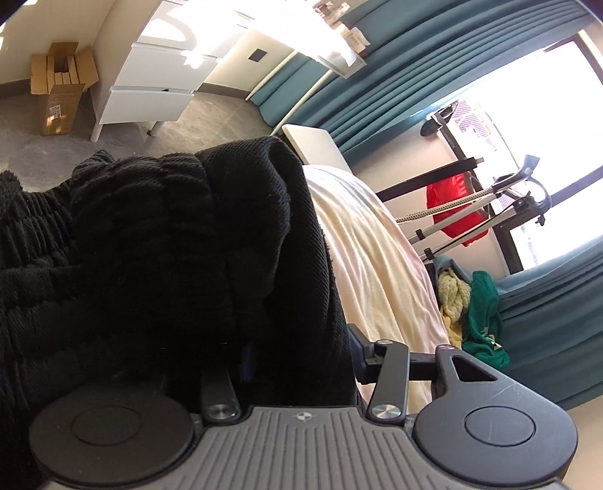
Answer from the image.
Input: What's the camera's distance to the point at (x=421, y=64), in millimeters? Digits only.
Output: 1212
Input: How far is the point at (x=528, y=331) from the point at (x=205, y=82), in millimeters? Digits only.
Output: 2515
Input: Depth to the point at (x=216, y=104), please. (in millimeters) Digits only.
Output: 1446
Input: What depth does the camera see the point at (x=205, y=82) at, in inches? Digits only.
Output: 52.9
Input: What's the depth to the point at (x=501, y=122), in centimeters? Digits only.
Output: 129.3
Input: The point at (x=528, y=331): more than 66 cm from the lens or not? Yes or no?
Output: yes
